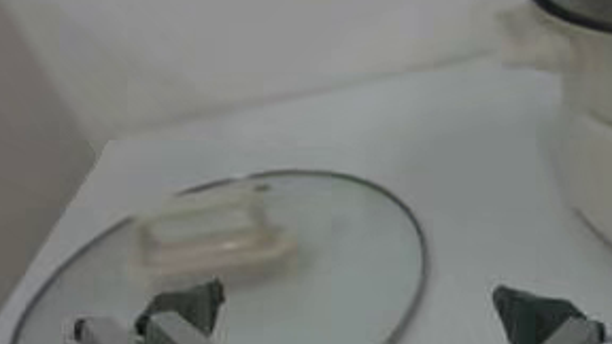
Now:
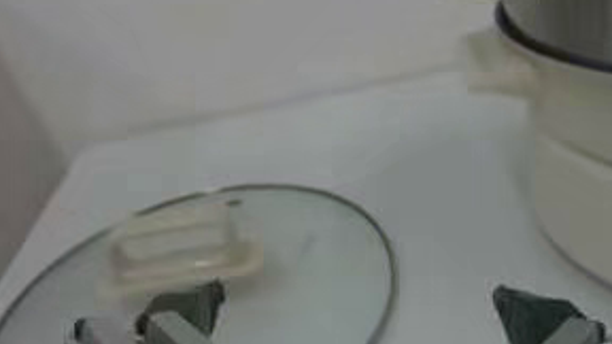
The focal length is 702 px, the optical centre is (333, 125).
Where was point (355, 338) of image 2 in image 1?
[384, 323]
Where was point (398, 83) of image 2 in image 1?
[427, 70]
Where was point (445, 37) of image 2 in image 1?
[475, 23]
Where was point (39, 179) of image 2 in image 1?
[69, 169]
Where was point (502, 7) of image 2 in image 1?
out of view
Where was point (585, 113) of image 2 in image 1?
out of view
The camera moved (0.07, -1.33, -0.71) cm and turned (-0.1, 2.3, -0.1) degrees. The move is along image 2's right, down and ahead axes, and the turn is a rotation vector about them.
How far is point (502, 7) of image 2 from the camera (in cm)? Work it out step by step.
Same point in image 1: out of view, so can't triangulate
Depth ~ 42.1 cm
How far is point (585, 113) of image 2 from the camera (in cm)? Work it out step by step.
Same point in image 1: out of view, so can't triangulate
Depth ~ 35.6 cm
